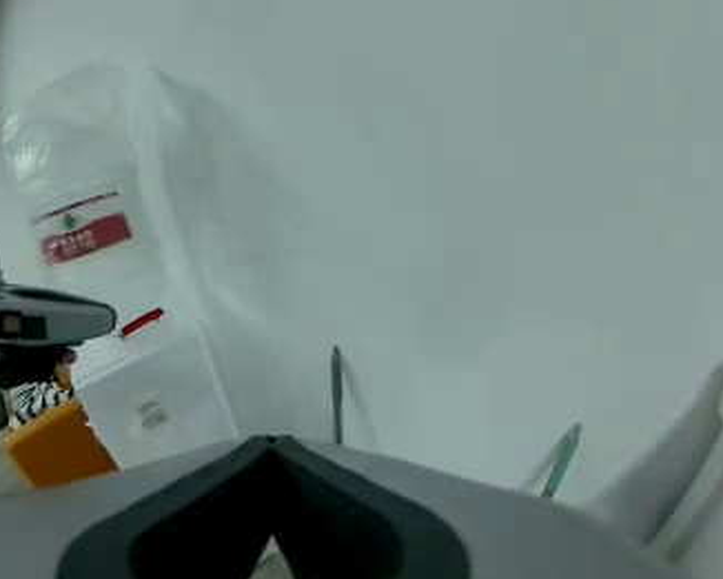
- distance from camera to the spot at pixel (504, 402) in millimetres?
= 567
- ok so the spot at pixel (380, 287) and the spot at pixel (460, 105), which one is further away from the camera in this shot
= spot at pixel (380, 287)
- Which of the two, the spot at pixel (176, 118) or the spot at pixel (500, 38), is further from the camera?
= spot at pixel (176, 118)
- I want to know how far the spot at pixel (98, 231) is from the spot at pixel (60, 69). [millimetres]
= 898
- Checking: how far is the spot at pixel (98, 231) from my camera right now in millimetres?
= 499
